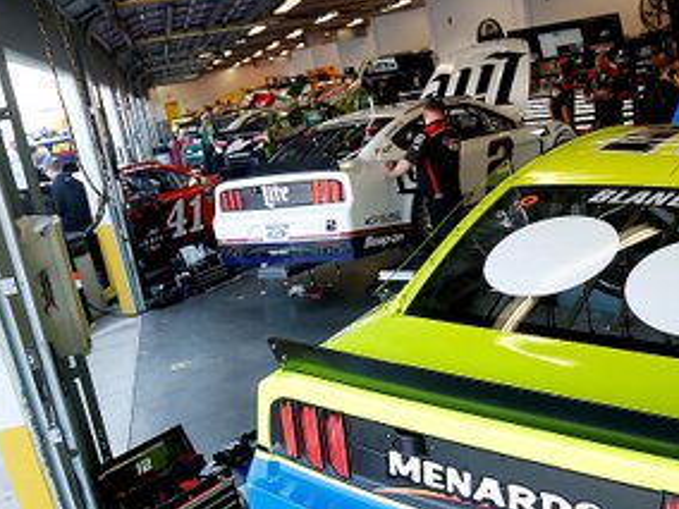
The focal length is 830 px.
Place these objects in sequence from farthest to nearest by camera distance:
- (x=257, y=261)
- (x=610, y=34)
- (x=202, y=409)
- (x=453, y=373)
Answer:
(x=610, y=34) > (x=257, y=261) > (x=202, y=409) > (x=453, y=373)

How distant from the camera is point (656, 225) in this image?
2.52 metres

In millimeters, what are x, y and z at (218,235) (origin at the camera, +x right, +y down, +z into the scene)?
(-1094, -129, 8064)

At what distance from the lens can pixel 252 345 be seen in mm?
7160

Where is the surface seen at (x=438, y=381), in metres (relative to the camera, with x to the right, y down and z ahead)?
(0.26, 0.33, 2.06)

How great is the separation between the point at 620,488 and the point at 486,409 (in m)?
0.36

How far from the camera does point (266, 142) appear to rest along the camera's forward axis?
609 inches

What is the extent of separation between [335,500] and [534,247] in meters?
1.04

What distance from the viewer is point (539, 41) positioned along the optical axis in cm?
1637

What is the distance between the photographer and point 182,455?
4194 millimetres

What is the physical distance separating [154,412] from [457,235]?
362cm

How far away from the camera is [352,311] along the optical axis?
7.56m

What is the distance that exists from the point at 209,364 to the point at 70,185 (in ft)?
13.0

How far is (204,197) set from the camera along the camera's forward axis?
1047cm

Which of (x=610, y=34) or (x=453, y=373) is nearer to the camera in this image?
(x=453, y=373)

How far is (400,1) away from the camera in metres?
28.7

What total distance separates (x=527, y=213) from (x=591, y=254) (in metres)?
0.40

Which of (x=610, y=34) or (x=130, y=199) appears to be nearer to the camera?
(x=130, y=199)

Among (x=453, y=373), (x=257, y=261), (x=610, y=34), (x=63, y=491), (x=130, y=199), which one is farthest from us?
(x=610, y=34)

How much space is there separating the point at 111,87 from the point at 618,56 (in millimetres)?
11091

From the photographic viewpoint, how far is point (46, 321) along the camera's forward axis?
11.5ft

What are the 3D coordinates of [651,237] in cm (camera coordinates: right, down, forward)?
(96, -4, 248)

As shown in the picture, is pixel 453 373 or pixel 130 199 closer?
pixel 453 373
